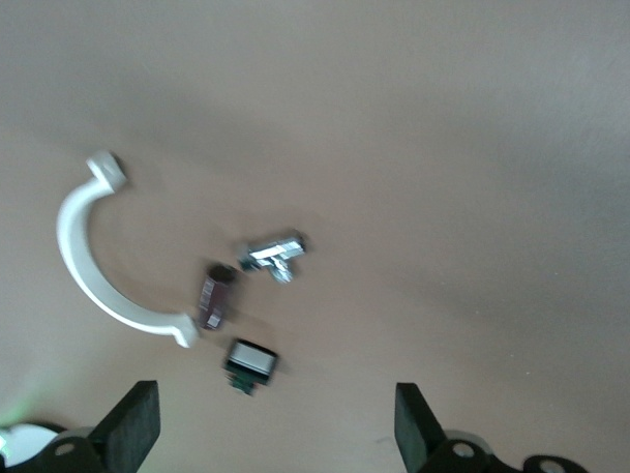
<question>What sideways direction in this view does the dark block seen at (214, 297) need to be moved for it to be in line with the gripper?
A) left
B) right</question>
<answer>B</answer>
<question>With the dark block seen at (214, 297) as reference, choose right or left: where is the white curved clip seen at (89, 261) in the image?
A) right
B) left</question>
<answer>B</answer>
